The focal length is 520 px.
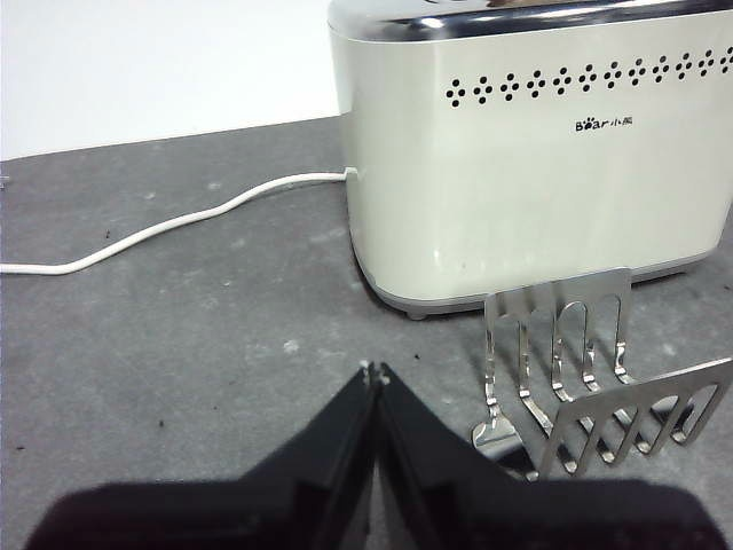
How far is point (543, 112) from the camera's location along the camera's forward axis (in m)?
0.260

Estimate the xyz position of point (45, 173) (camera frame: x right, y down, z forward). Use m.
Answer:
(-0.396, -0.123, 0.627)

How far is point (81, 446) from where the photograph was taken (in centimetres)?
27.6

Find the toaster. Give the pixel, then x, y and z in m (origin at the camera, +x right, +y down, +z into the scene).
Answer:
(527, 150), at (0.079, -0.065, 0.270)

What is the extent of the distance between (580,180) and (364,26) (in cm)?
13.9

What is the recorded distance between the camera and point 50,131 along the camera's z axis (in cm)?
67.7

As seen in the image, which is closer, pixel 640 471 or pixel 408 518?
pixel 408 518

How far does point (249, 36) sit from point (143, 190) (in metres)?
0.261

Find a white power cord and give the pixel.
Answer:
(171, 225)

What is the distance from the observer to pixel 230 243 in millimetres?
450

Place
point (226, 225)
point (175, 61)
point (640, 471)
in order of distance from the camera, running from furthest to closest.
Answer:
point (175, 61), point (226, 225), point (640, 471)

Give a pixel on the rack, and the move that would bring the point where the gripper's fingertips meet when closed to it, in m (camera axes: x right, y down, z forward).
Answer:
(590, 374), offset (0.119, 0.028, 0.156)

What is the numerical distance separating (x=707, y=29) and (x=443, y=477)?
278 millimetres

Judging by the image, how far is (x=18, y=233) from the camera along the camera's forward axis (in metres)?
0.495

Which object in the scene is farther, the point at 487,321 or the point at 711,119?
the point at 711,119

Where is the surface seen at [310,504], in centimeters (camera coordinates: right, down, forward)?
(-0.8, 2.7, 6.2)

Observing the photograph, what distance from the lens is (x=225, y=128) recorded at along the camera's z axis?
2.388 feet

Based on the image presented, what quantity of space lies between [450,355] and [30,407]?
0.808 ft

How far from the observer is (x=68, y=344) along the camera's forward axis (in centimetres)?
34.9

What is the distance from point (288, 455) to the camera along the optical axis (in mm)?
86
